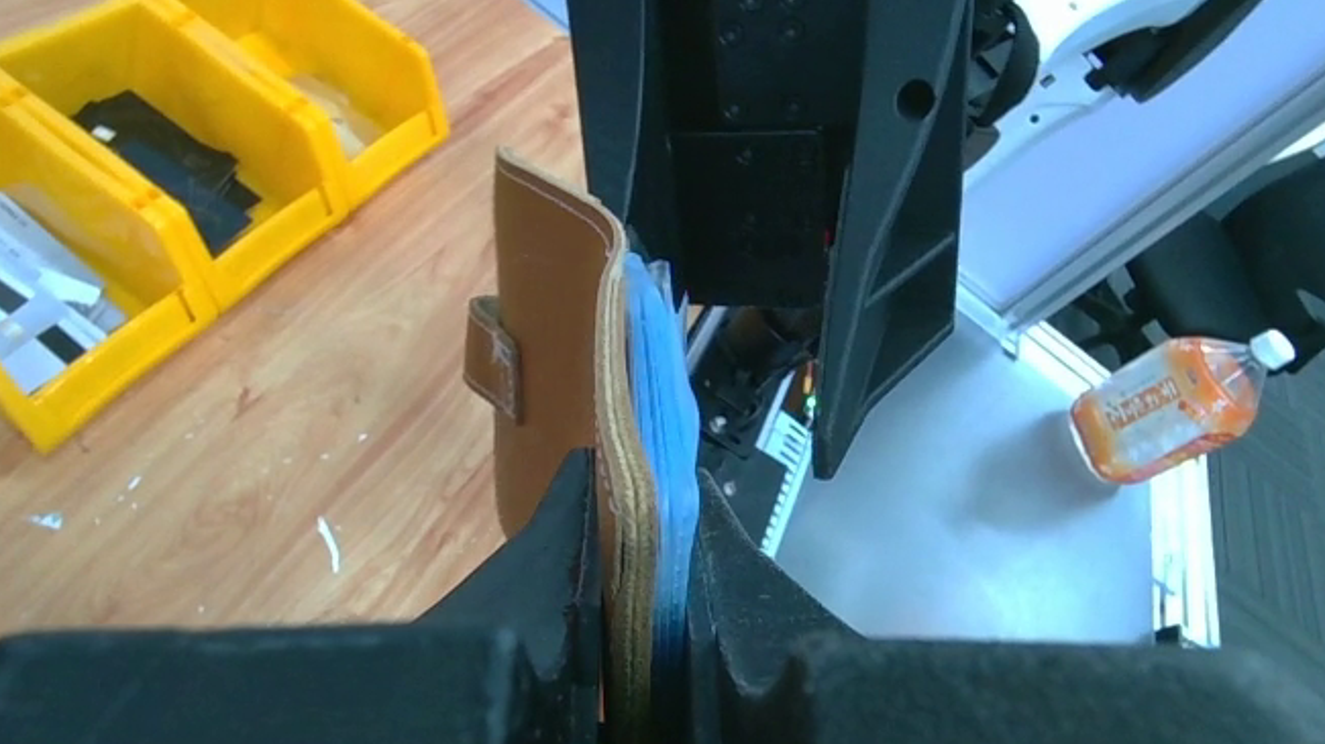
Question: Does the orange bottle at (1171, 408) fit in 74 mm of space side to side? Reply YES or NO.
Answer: NO.

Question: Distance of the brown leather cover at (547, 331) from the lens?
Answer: 17.7 cm.

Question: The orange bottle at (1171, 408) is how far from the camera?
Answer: 80.4 cm.

